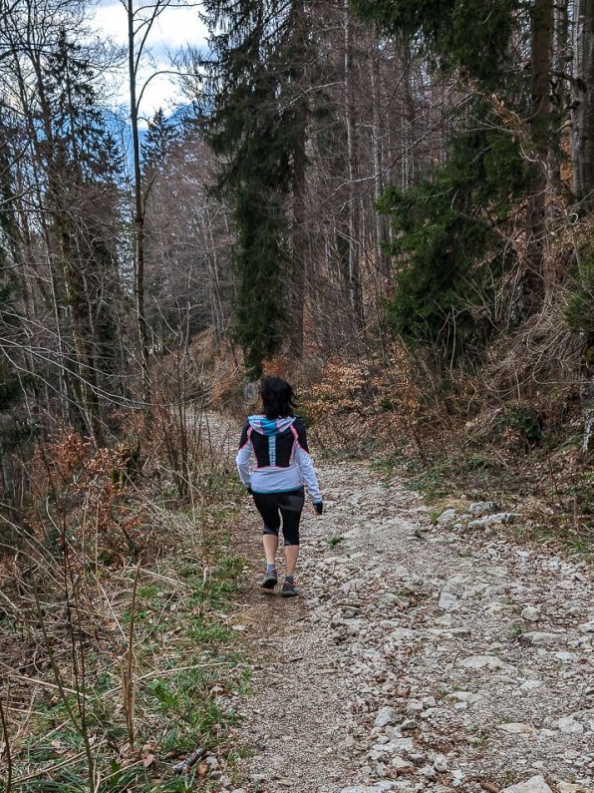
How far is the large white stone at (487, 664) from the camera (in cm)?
461.7
